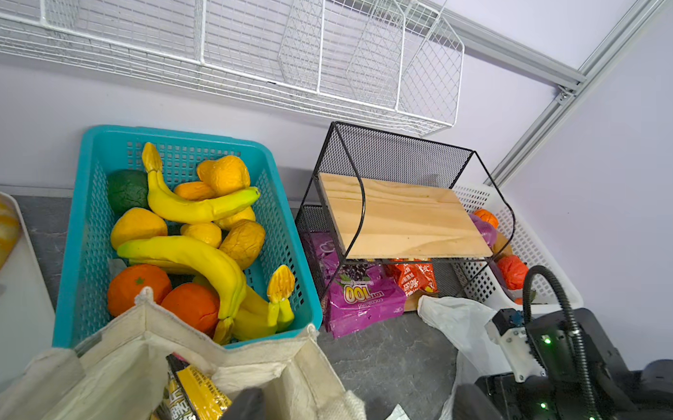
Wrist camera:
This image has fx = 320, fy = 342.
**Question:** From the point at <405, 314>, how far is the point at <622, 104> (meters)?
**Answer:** Approximately 0.619 m.

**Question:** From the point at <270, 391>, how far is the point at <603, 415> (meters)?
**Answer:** Approximately 0.333 m.

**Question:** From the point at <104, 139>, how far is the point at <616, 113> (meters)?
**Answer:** Approximately 0.952 m.

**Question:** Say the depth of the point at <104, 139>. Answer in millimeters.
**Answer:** Looks like 484 mm.

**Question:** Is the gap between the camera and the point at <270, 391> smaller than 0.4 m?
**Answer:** Yes.

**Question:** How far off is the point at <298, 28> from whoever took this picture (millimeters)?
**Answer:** The point at <298, 28> sits about 473 mm away.

